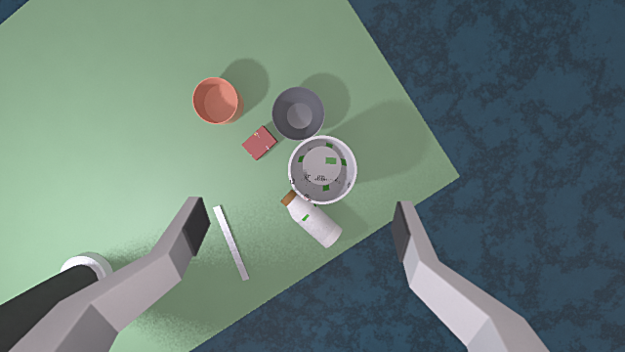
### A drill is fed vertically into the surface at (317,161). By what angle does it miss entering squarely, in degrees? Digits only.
0

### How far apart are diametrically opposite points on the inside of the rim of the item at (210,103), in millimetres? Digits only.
71

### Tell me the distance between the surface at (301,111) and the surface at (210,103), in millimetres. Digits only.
160

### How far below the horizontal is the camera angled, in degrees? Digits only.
83

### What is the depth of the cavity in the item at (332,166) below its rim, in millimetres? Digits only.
81

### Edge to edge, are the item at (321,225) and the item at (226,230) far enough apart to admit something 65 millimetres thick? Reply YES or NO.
YES

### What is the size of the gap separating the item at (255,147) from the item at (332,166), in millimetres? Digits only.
44

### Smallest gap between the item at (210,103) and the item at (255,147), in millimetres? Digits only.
38

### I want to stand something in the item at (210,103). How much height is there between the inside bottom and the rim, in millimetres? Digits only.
39

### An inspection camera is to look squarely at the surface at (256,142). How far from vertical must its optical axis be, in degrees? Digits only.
0

